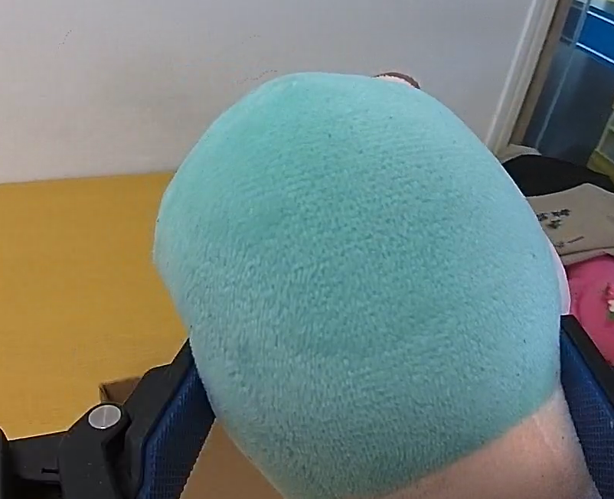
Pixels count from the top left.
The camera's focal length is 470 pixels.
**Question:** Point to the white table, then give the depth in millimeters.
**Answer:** This photo doesn't show any white table.

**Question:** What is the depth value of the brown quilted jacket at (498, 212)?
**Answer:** I don't see any brown quilted jacket in this image.

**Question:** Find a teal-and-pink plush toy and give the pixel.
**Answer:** (365, 317)

